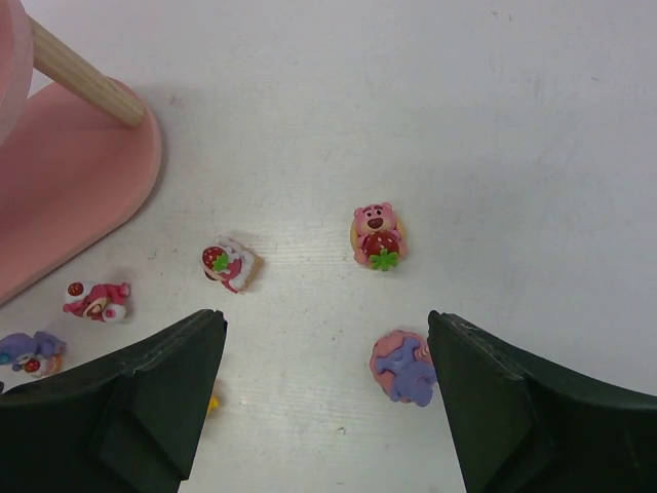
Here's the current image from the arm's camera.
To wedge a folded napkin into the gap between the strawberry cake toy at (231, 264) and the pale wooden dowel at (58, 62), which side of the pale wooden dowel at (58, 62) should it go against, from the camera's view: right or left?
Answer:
right
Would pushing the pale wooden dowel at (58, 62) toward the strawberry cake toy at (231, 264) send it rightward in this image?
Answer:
yes
